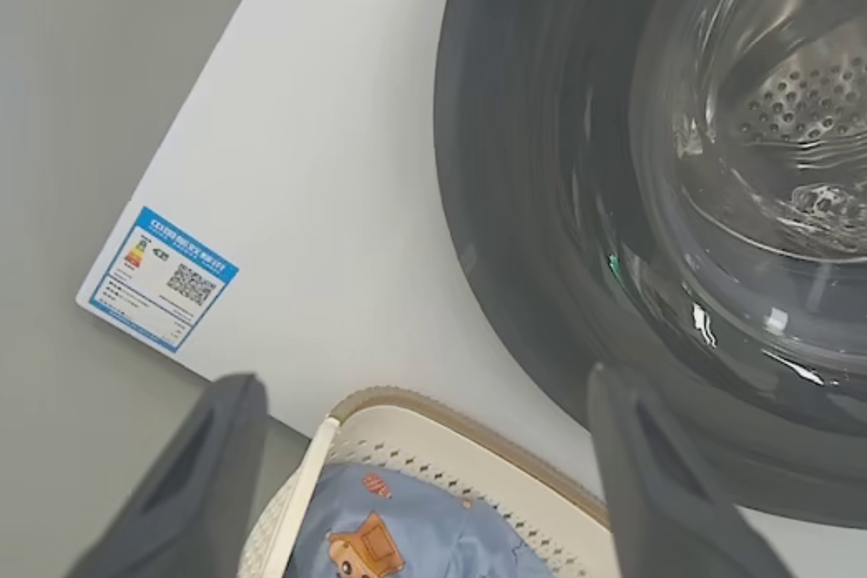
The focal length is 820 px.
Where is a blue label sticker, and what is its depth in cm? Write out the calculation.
Location: (165, 278)
Endpoints: (116, 254), (206, 310)
Size in pixels = √((206 - 116)² + (310 - 254)²) = 106 px
True size ≈ 6.5 cm
Distance from the camera = focal length · true size / size in pixels = 820 · 6.5 / 106 = 50.3 cm
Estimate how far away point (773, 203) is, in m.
0.444
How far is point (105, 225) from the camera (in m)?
0.610
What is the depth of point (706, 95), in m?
0.404
